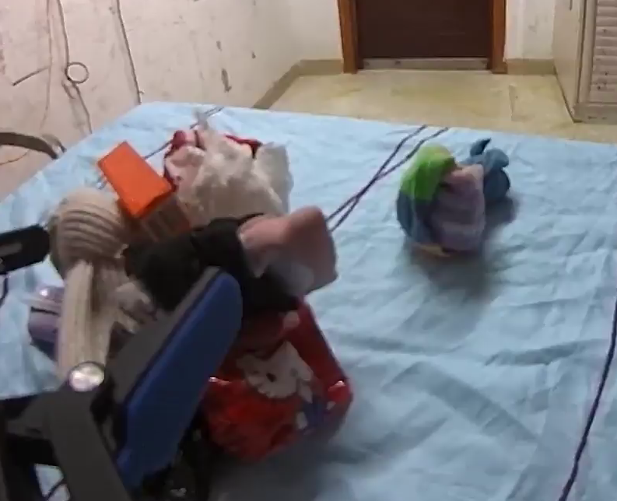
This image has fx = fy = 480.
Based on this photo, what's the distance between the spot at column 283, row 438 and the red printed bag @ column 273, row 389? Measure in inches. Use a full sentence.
Going straight from the spot at column 283, row 438 to the red printed bag @ column 273, row 389 covers 0.7 in.

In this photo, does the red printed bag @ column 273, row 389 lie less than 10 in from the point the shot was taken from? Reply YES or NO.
YES

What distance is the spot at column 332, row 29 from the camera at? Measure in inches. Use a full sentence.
Looking through the camera, the spot at column 332, row 29 is about 97.7 in away.

